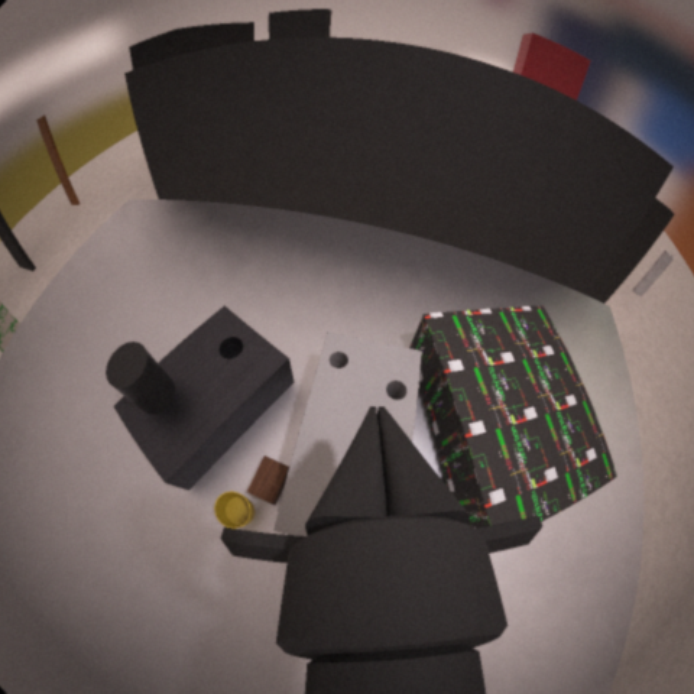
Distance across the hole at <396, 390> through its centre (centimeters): 2.0
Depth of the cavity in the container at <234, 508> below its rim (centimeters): 2.6
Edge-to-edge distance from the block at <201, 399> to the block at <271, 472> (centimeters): 4.1
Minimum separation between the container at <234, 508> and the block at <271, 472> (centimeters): 0.5
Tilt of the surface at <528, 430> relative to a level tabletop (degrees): 0
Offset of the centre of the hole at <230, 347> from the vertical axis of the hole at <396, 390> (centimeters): 17.8
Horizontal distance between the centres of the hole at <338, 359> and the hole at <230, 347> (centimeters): 11.9
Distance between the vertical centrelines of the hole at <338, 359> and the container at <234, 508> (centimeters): 17.4
